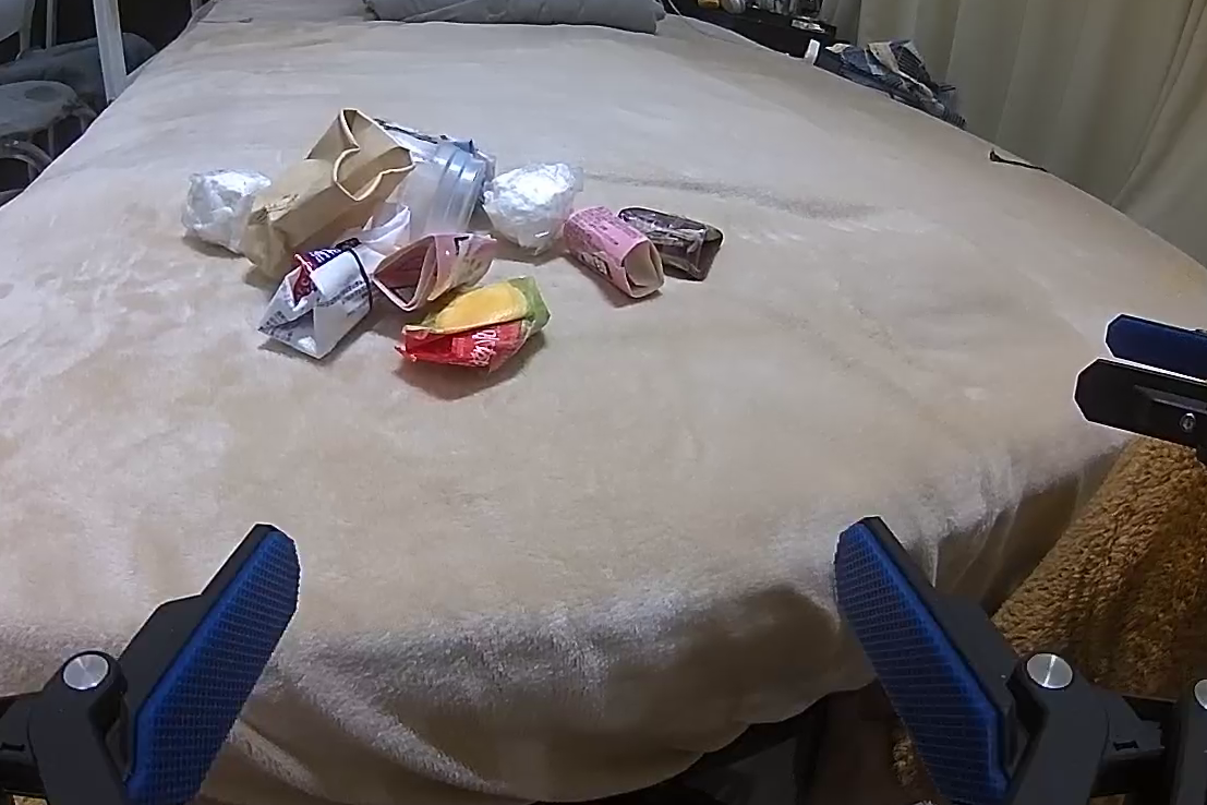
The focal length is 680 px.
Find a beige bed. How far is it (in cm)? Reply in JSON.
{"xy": [677, 448], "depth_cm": 28.0}
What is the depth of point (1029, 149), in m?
1.417
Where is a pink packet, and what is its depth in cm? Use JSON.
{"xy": [617, 252], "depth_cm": 36.4}
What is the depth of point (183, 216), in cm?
36.0
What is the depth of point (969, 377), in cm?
36.6
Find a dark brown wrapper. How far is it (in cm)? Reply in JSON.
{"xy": [677, 241], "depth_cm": 39.8}
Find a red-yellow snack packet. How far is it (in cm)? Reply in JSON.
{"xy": [481, 323], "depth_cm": 29.3}
